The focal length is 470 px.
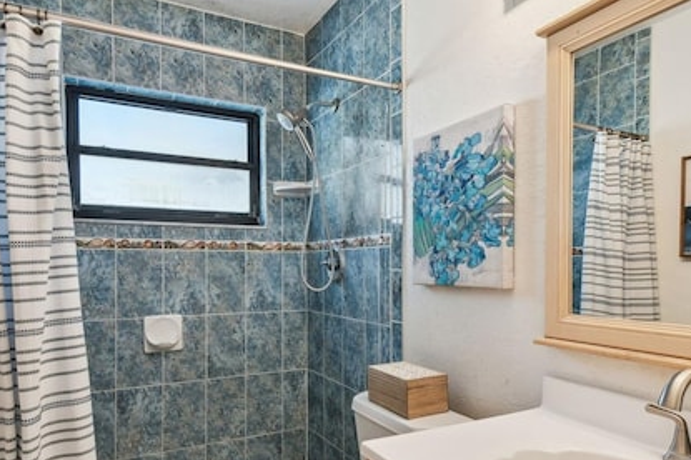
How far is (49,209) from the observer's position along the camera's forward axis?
48.3 inches

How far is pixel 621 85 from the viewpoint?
108cm

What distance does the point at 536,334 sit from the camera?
1.21 meters

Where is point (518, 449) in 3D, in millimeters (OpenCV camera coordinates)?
(345, 441, 916)

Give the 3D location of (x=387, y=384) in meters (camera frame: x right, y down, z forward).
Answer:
(0.13, 0.48, 1.42)

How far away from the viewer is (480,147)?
1.36 metres

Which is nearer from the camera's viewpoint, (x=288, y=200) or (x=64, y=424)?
(x=64, y=424)

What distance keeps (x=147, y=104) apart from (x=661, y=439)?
7.66 feet

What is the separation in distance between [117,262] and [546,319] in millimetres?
1795

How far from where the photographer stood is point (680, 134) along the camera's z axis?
97 centimetres

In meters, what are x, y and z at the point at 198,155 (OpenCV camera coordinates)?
(-0.75, -0.37, 2.42)

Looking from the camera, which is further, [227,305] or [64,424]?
[227,305]

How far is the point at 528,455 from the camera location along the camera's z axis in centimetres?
90

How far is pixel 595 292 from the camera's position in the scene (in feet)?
3.54

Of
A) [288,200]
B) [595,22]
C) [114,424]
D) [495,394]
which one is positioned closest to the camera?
[595,22]

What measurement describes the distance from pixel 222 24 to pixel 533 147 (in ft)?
5.91

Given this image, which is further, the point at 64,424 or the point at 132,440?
the point at 132,440

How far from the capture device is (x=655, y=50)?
1.02 metres

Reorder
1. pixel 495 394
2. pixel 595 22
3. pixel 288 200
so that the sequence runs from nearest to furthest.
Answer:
1. pixel 595 22
2. pixel 495 394
3. pixel 288 200

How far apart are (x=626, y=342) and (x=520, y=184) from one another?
0.48m

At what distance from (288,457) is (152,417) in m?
0.75

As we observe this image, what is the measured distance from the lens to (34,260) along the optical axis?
1.18m

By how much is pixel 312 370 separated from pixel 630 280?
1743 millimetres
